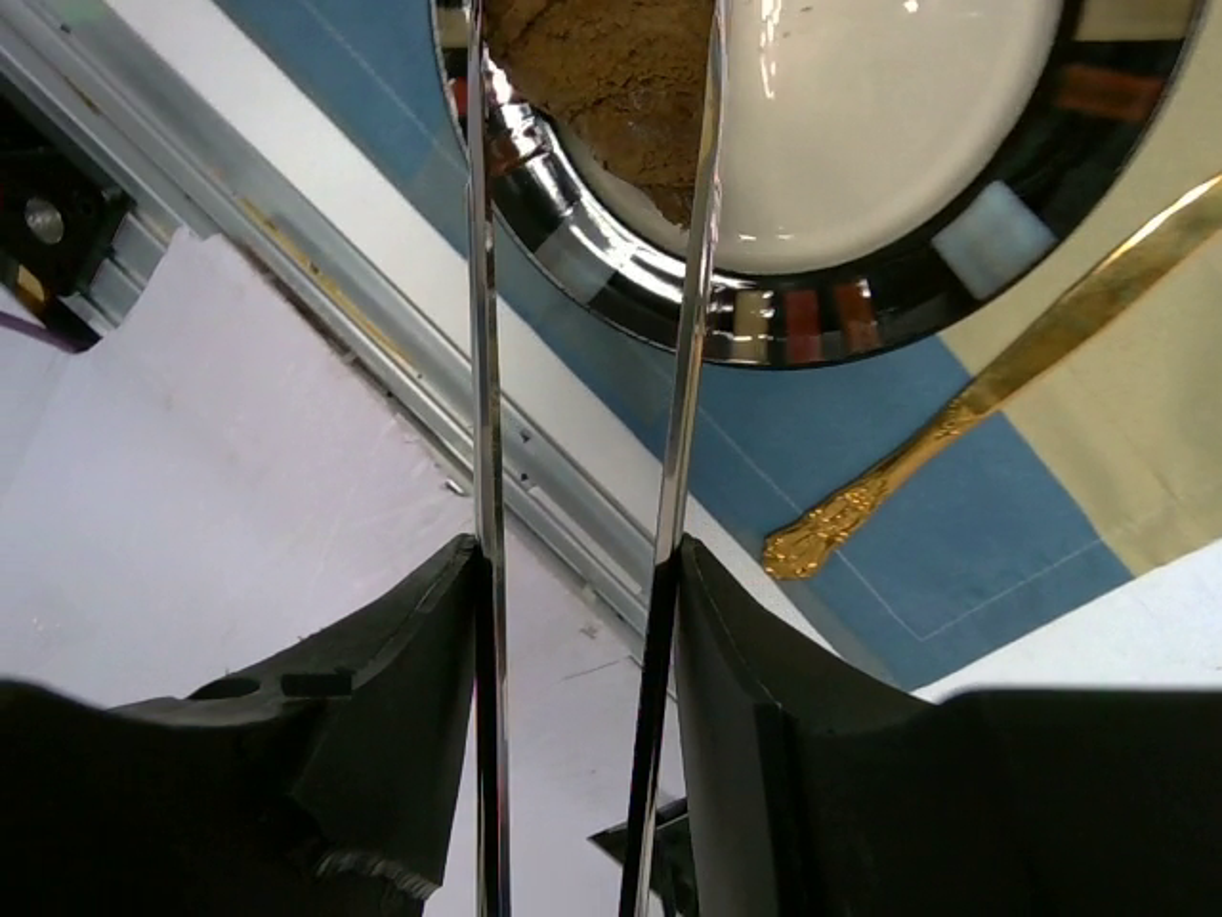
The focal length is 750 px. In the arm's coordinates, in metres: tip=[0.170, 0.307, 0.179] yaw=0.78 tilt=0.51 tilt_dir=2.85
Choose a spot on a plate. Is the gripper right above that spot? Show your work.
Plate: at (802, 331)
Spot straight below the gripper: (697, 352)
Error right in the picture ~ 0.037 m
Error up in the picture ~ 0.010 m
Picture right, in the arm's axes = (cos(yaw), sin(yaw)) = (cos(0.78), sin(0.78)) = (0.711, 0.703)
Picture up, in the arm's axes = (-sin(yaw), cos(yaw)) = (-0.703, 0.711)
Move = error right * picture right + error up * picture up = 0.037 * (0.711, 0.703) + 0.010 * (-0.703, 0.711) = (0.019, 0.033) m
New position = tip + move = (0.170, 0.307) + (0.019, 0.033) = (0.189, 0.340) m
Length of the move = sqrt(0.019**2 + 0.033**2) = 0.038 m
Lined up (within 0.02 m)? 0.038 >= 0.02, so no
